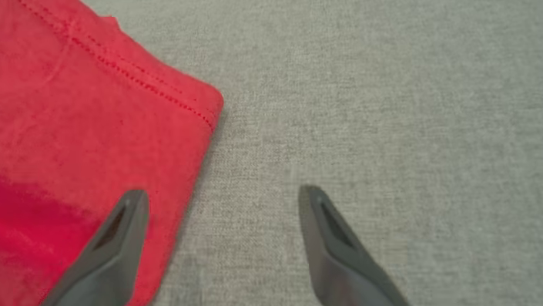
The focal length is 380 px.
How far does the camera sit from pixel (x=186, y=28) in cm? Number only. 22.2
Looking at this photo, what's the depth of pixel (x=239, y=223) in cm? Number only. 13.5
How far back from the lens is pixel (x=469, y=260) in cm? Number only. 12.4
